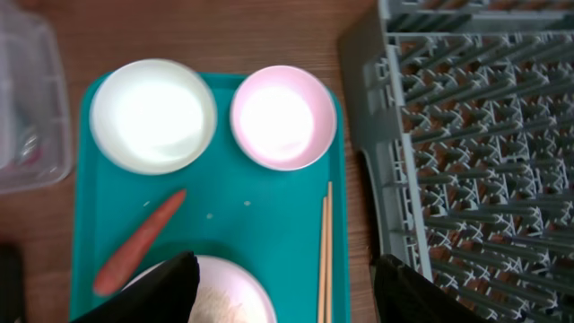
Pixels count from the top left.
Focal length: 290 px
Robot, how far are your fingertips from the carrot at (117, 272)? 27.2 cm.
